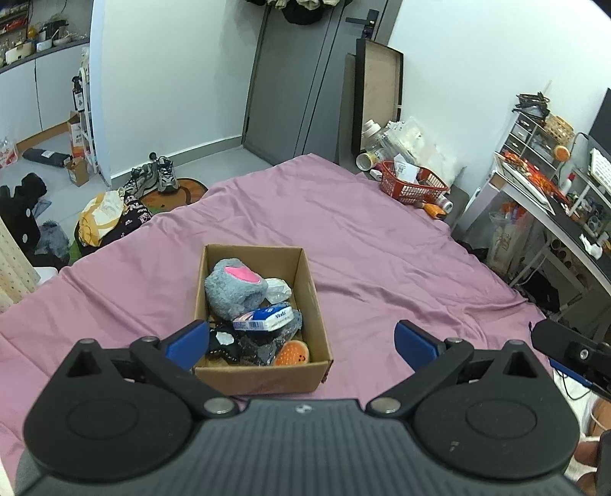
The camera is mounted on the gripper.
What's the z-distance of the dark door located at [294, 87] from the camera? Answer in a sentence. The range from the camera to the dark door located at [294, 87] is 130.3 centimeters.
Is the camera closer to the red basket located at [409, 187] than to the blue tissue pack located at [265, 319]? No
Let me know how far beyond the orange plush located at [291, 352] the purple bedsheet located at [362, 244] sits along the viewing direction. Answer in a sentence. Subtracting the depth of the orange plush located at [291, 352] from that of the purple bedsheet located at [362, 244] gives 23.7 centimeters.
